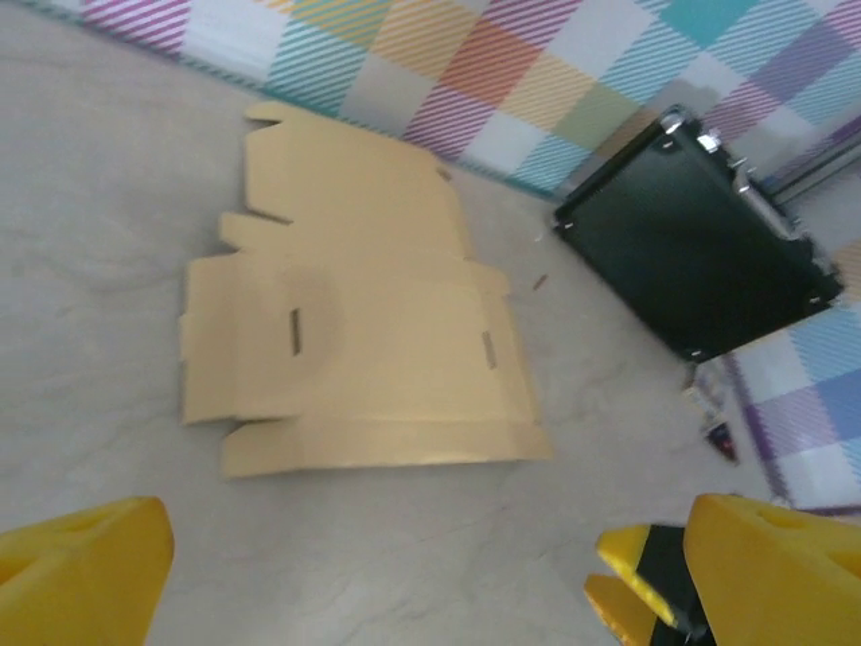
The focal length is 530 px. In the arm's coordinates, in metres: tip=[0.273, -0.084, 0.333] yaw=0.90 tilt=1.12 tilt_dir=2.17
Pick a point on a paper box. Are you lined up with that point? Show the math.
Paper box: pixel (359, 343)
Where the gripper would land if lowered straight down: (155, 628)
Gap right in the image ≈ 0.103 m
Gap up in the image ≈ 0.213 m
Image right, in the arm's axes = (cos(yaw), sin(yaw)) = (cos(0.90), sin(0.90)) = (0.622, 0.783)
Image up, in the arm's axes = (-sin(yaw), cos(yaw)) = (-0.783, 0.622)
Move = gap right · image right + gap up · image up = 0.103 · (0.622, 0.783) + 0.213 · (-0.783, 0.622) = (-0.103, 0.213) m
New position = tip + move = (0.273, -0.084) + (-0.103, 0.213) = (0.170, 0.129) m
Distance to move = √((-0.103)² + 0.213²) = 0.237 m
Lined up (within 0.02 m)? 0.237 ≥ 0.02, so no
